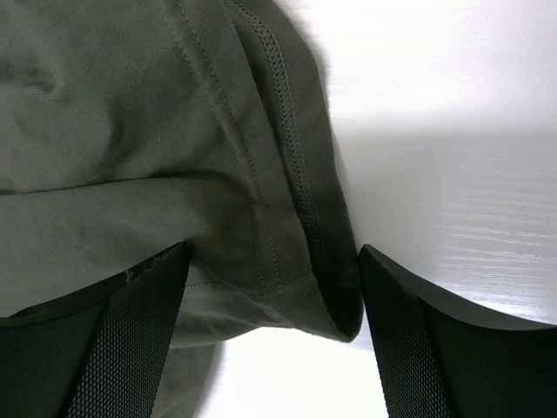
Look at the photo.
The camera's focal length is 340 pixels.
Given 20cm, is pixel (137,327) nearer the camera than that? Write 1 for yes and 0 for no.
1
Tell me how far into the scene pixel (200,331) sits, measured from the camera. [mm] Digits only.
159
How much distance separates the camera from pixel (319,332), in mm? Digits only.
134
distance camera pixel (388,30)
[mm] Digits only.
134
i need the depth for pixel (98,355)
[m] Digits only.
0.079
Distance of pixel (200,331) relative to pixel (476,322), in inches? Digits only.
4.9
